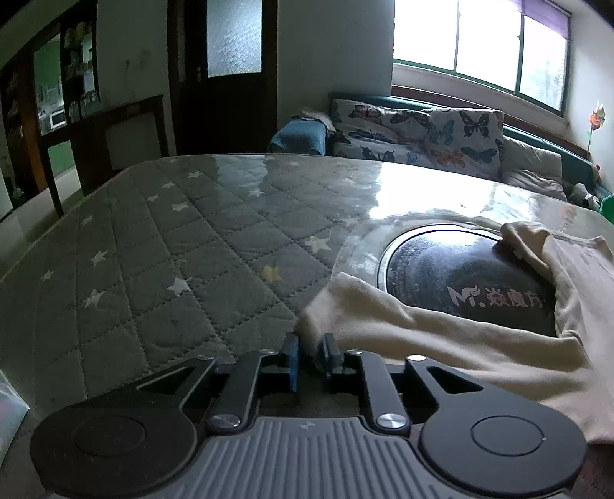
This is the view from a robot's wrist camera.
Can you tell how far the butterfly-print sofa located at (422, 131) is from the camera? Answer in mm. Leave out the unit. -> 1470
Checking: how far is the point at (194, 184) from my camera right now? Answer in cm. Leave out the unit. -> 39.1
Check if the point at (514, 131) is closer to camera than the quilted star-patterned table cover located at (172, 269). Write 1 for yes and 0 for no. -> 0
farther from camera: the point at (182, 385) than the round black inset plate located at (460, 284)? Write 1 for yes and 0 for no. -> 0
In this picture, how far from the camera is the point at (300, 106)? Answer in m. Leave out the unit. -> 1.710
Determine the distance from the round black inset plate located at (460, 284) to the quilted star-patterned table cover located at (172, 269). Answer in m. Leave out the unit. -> 0.262
